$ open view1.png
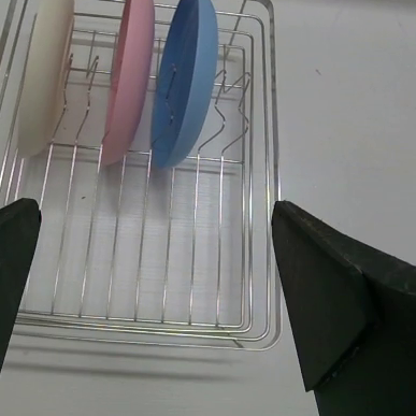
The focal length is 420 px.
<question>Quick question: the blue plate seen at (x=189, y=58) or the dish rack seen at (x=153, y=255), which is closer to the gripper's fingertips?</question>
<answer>blue plate</answer>
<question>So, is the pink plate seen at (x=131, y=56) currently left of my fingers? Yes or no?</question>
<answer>yes</answer>
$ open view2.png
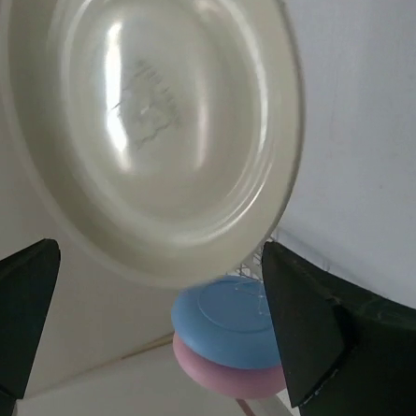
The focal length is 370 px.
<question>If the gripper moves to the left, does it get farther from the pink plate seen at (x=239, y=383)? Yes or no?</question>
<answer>yes</answer>
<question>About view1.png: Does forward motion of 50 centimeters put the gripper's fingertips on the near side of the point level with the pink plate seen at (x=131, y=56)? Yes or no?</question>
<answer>no</answer>
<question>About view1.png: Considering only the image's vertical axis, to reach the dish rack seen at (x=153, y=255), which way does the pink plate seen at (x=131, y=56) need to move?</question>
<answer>down</answer>
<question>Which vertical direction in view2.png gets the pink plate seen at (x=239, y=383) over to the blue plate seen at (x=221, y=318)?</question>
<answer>up</answer>
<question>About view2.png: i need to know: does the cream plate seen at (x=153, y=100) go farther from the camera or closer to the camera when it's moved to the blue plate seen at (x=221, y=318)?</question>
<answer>farther</answer>
